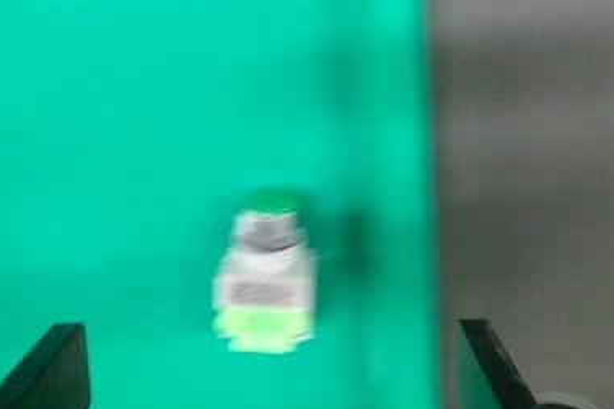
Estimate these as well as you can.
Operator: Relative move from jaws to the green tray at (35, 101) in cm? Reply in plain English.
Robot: Estimate: 11.0 centimetres left, 6.2 centimetres up and 11.3 centimetres forward.
